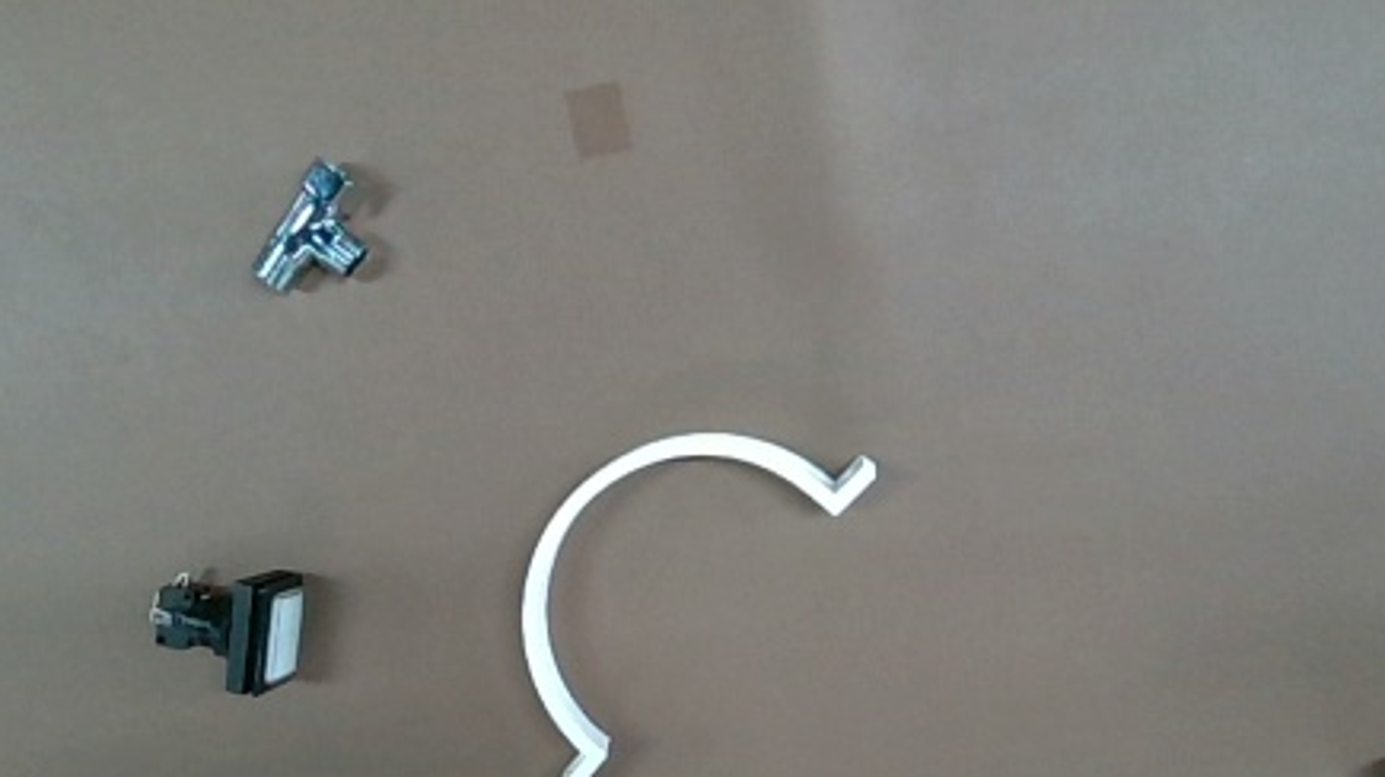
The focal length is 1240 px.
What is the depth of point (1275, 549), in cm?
55.5
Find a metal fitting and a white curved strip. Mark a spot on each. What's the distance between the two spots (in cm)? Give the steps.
Metal fitting: at (310, 234), depth ≈ 52.8 cm
White curved strip: at (832, 495), depth ≈ 53.7 cm
Difference in the image plane ≈ 25.1 cm
Depth difference = 53.7 - 52.8 = 0.9 cm
Total distance = sqrt(difference in the image plane^2 + depth difference^2) = sqrt(25.1^2 + 0.9^2) = 25.1 cm
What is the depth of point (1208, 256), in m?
0.541
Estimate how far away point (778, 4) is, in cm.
53.0
